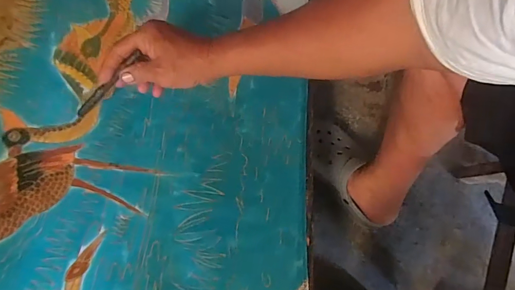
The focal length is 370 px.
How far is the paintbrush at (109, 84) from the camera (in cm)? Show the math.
Opposite edges: (77, 113), (145, 54)
Real span parallel to the image plane ≈ 11.9 cm
Span in pixels = √((145 - 77)² + (113 - 54)²) = 90 px
Depth = focal length × real span / span in pixels = 370 × 11.9 / 90 = 48.9 cm
